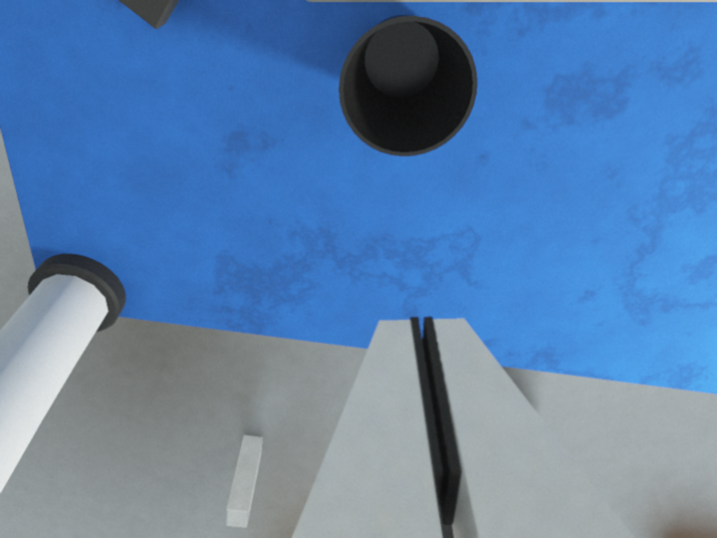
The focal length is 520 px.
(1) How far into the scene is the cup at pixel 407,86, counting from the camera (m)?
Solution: 0.412 m
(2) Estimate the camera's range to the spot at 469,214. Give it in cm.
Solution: 48.4 cm
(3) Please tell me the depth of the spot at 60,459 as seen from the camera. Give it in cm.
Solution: 181.3 cm
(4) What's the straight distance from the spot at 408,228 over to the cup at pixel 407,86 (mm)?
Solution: 135 mm
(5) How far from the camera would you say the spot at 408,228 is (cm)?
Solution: 49.4 cm
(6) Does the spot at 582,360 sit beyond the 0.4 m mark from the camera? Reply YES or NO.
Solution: YES
